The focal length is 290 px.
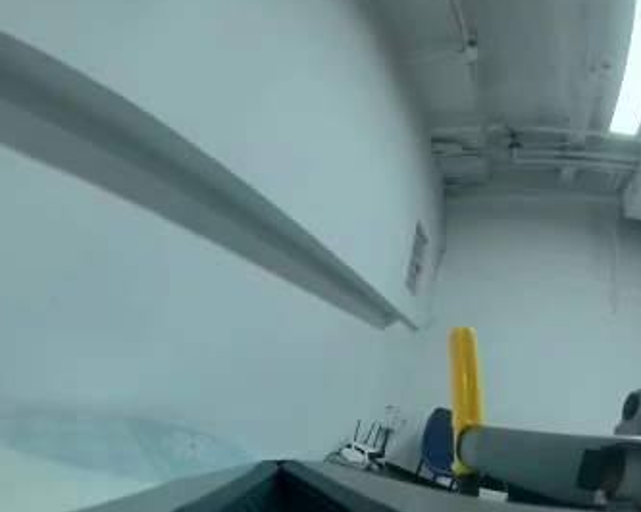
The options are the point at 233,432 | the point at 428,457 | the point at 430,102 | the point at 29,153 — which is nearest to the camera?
the point at 29,153

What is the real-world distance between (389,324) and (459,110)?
173.6 cm

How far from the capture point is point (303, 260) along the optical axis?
131.8cm

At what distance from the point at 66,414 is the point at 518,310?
3018mm

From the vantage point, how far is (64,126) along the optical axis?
1.749 ft

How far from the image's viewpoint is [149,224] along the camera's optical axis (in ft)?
2.396

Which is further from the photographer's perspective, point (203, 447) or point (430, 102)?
point (430, 102)

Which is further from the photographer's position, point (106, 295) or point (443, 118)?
point (443, 118)

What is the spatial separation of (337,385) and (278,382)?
584 mm

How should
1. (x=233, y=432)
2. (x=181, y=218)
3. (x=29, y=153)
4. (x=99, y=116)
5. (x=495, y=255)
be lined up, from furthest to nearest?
1. (x=495, y=255)
2. (x=233, y=432)
3. (x=181, y=218)
4. (x=99, y=116)
5. (x=29, y=153)

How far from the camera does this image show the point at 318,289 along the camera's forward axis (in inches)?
56.75

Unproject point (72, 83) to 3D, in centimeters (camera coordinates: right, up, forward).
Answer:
(-49.7, 40.6, 46.5)

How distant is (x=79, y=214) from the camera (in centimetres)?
57.2

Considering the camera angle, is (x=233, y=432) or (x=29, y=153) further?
(x=233, y=432)

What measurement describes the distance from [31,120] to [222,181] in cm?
52.8

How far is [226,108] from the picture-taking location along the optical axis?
761 millimetres

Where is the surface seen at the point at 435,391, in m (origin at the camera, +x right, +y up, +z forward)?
(1.062, -1.145, 2.352)

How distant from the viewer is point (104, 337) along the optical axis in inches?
23.74

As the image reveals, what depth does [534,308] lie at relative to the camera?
2290 mm

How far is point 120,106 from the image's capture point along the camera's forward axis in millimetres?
548

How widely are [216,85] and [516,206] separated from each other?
293.6 cm

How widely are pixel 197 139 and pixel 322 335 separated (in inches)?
43.91

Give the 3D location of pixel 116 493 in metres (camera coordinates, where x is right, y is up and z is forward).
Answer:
(-0.274, -0.319, 0.247)
